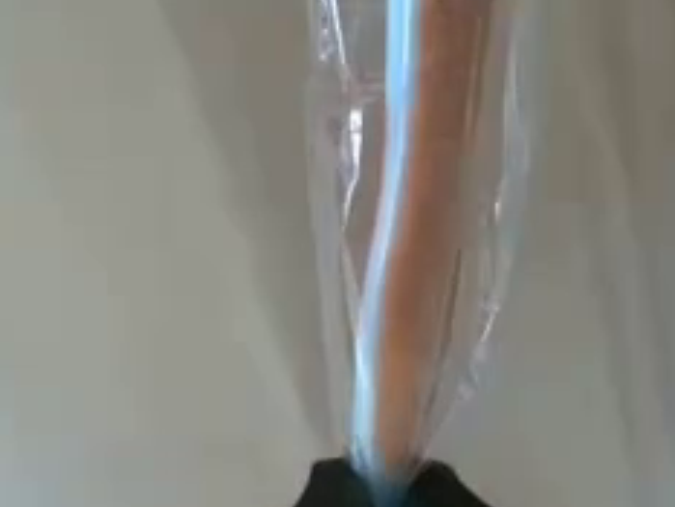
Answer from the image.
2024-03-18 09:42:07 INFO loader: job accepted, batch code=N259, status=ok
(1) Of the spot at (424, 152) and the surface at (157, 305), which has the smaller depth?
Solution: spot at (424, 152)
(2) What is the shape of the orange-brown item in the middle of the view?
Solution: It is long and narrow, like a slightly curved stick.
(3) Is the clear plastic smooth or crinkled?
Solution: Crinkled
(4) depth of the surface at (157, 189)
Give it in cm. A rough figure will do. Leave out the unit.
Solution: 13
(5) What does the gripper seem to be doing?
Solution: Handling a plastic-wrapped item
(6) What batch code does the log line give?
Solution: The batch code in the log line is N259.
